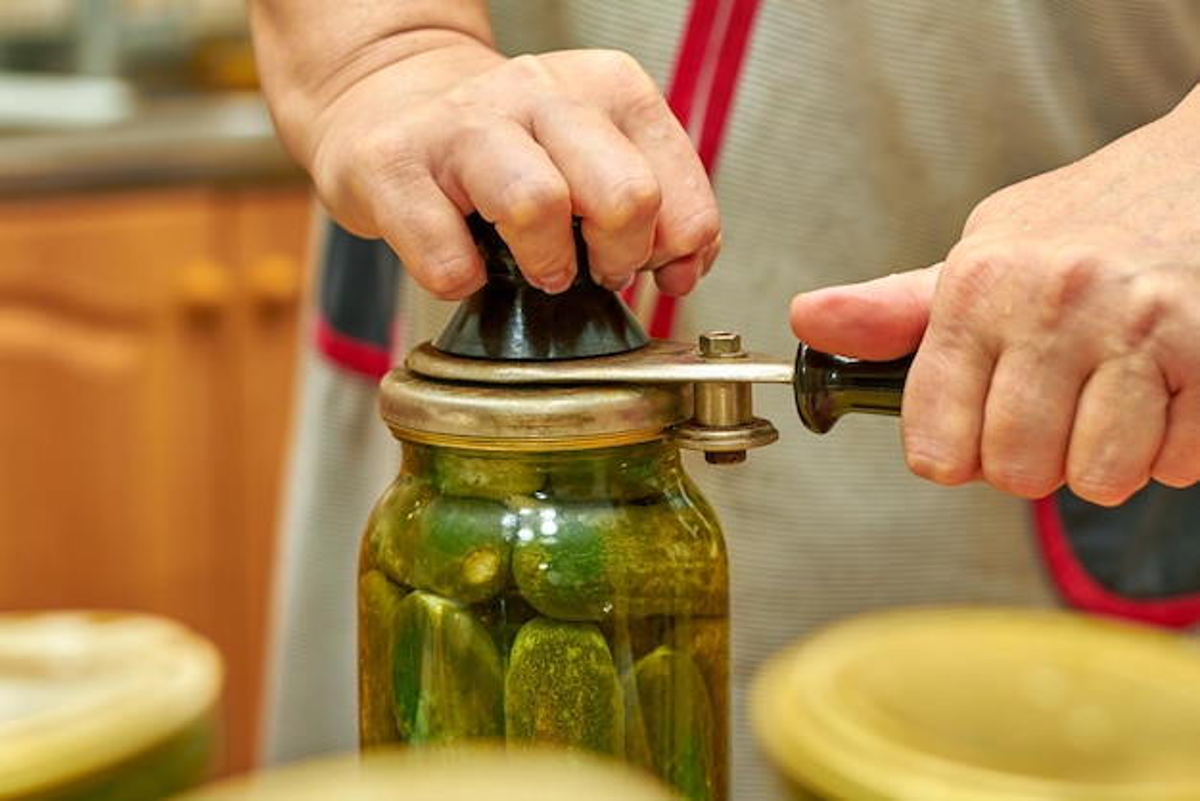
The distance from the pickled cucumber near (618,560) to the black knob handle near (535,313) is 0.080 metres.
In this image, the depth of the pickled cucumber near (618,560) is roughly 0.813 metres.
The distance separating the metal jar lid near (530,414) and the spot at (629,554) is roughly 0.053 metres.
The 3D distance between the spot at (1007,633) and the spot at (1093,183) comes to 0.246 metres.
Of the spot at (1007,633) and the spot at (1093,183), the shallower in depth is the spot at (1093,183).
